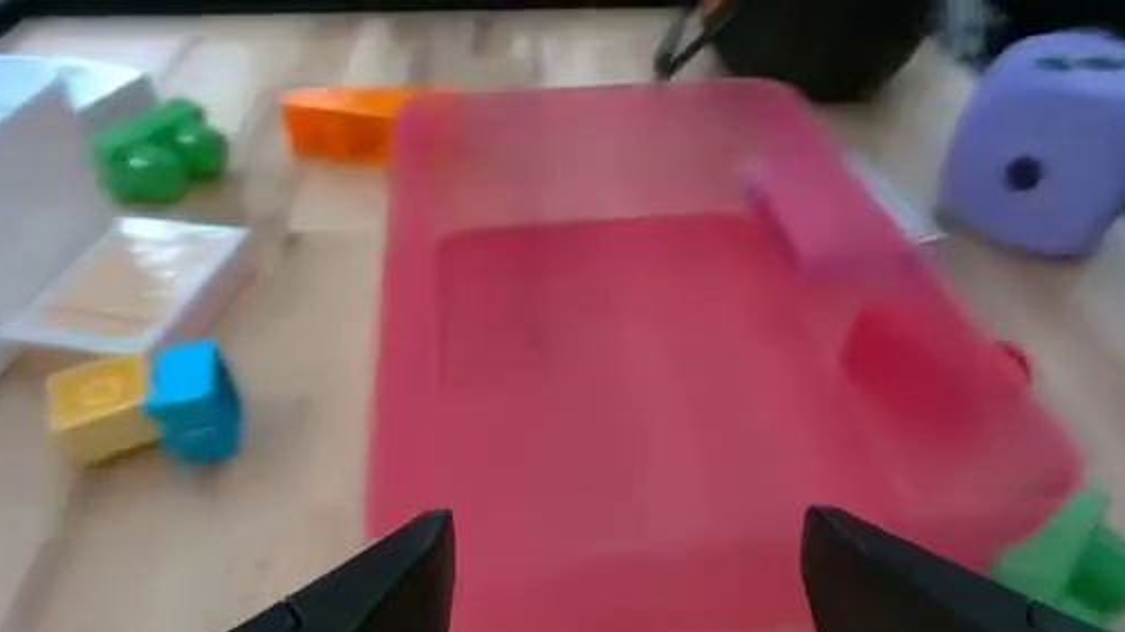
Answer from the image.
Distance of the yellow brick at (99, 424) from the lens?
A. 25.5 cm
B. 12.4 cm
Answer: A
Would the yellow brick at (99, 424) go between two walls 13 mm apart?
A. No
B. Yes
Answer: A
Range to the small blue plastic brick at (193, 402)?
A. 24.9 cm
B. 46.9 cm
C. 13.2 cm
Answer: A
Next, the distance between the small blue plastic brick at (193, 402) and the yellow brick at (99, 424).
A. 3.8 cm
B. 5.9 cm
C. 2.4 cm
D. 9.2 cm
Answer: A
